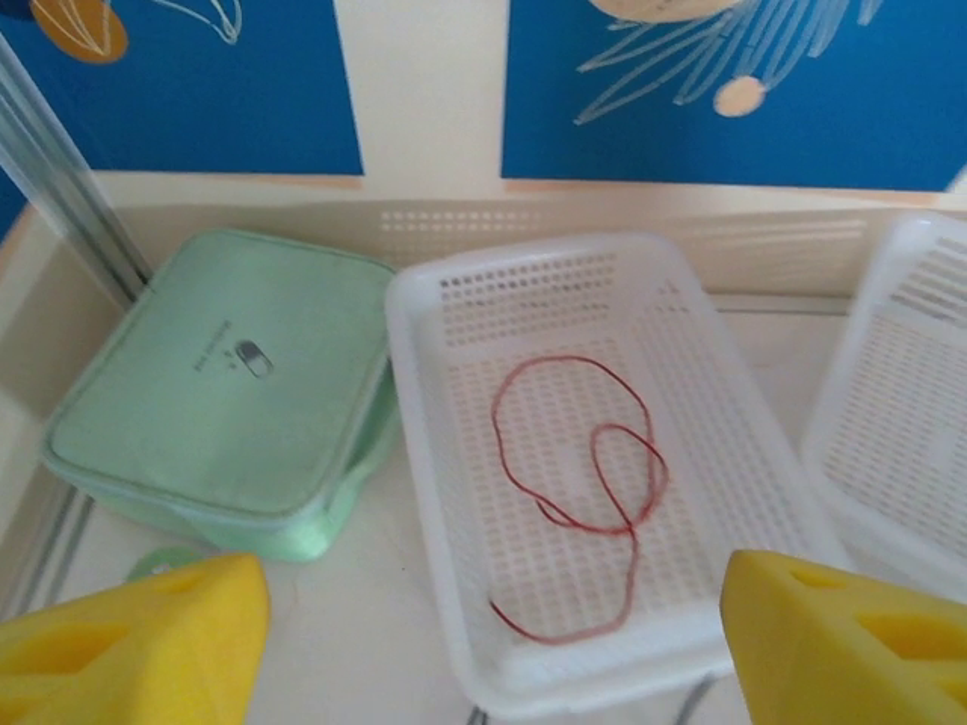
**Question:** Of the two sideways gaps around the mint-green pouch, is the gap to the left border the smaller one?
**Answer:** Yes

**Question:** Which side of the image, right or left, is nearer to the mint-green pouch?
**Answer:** Left

